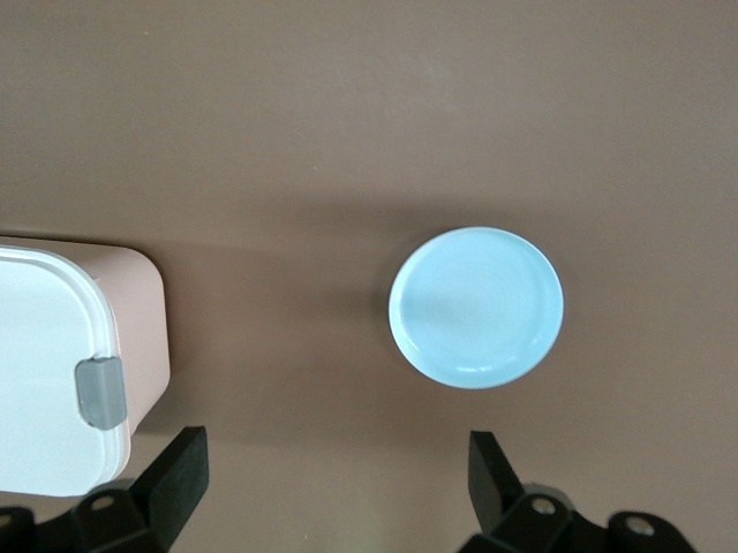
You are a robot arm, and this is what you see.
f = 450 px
Prompt: Is the point at (89, 95) farther from the camera than the point at (226, 433)? Answer yes or no.
Response: no

Prompt: Which one is closer up, the point at (346, 474) or the point at (67, 152)?
Response: the point at (67, 152)

Prompt: How far do you reckon the blue plate at (476, 305) is from the point at (89, 95)?
Response: roughly 47 centimeters

Prompt: i need the depth for the blue plate at (476, 305)
Response: roughly 49 centimeters

Prompt: Tell me which of the point at (599, 230) and the point at (119, 342) is more distant from the lens.
Response: the point at (599, 230)

Prompt: Next, the distance between the point at (119, 342) and the point at (75, 168).
Response: roughly 22 centimeters

Prompt: Find the depth of the point at (75, 168).
Response: roughly 49 centimeters

Prompt: If I drew a straight line from the point at (599, 230) to the point at (67, 152), how long would it be?
Response: roughly 58 centimeters

